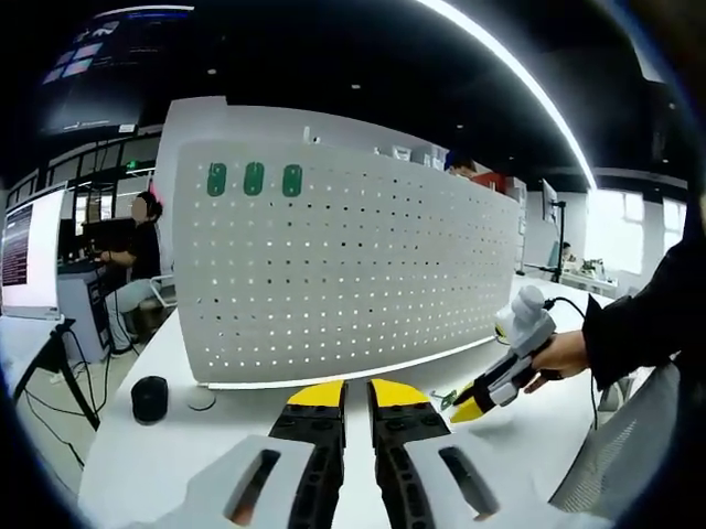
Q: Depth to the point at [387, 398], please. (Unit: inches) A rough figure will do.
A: 3 inches.
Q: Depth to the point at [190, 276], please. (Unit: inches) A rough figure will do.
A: 10 inches.
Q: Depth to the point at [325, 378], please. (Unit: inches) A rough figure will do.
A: 14 inches.
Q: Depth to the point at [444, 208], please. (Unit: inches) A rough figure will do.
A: 15 inches.
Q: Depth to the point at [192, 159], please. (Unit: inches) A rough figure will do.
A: 9 inches.
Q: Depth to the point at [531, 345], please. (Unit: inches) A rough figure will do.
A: 8 inches.
